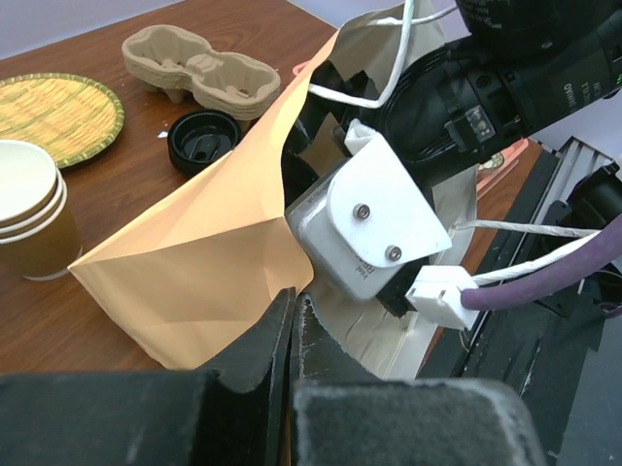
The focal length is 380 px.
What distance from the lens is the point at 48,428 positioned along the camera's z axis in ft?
0.10

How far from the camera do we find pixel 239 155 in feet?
0.56

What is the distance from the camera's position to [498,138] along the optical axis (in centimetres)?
17.7

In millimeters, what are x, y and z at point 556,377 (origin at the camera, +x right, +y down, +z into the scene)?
(262, 155, 411)

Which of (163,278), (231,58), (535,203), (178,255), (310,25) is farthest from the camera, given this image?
(310,25)

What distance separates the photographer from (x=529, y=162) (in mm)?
635

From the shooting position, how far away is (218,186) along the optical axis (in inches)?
6.82

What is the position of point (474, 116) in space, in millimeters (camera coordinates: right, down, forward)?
(71, -54, 170)

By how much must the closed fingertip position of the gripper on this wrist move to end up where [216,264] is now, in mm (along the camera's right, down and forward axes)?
(-40, -11, 31)

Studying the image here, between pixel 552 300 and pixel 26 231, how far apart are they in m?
0.56

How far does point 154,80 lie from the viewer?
19.80 inches

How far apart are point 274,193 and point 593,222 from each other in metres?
0.44

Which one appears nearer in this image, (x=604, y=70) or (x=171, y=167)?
(x=604, y=70)

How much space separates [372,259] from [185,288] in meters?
0.12

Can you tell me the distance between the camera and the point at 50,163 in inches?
12.40

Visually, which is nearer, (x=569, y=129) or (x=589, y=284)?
(x=589, y=284)

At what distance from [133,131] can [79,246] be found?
195 millimetres

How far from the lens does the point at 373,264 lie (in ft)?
0.43

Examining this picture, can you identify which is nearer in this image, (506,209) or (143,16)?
(506,209)

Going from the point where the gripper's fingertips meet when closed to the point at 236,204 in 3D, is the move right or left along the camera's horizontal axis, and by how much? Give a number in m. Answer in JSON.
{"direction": "left", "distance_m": 0.025}

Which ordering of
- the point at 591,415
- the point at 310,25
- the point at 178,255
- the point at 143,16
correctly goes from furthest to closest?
the point at 310,25, the point at 143,16, the point at 591,415, the point at 178,255

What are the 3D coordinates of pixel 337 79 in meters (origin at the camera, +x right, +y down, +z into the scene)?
(0.011, -0.084, 0.202)

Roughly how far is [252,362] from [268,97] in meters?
0.47

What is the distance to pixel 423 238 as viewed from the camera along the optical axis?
0.447 ft

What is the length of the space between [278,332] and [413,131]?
12.5 cm

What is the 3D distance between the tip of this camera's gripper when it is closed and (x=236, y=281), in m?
0.04

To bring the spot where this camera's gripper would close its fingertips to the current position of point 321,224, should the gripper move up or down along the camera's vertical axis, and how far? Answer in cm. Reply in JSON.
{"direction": "up", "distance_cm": 2.8}
